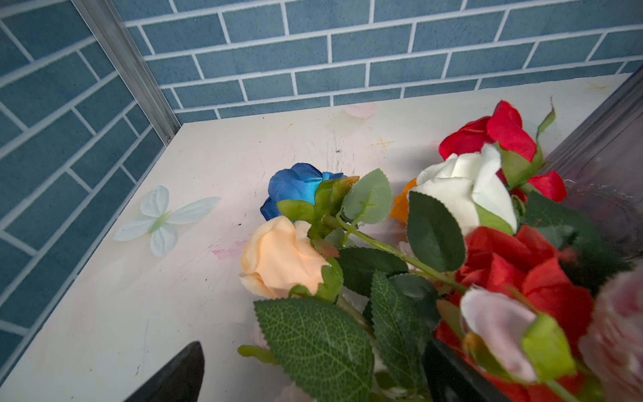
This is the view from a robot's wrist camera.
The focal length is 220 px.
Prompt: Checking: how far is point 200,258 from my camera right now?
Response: Approximately 22.5 cm.

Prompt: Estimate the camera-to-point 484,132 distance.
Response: About 16.5 cm.

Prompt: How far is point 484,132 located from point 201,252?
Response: The distance is about 26.4 cm.

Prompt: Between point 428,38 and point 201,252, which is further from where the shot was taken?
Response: Looks like point 428,38.

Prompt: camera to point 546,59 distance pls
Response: Maybe 35.1 cm.

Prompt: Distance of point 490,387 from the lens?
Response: The depth is 6.6 cm.

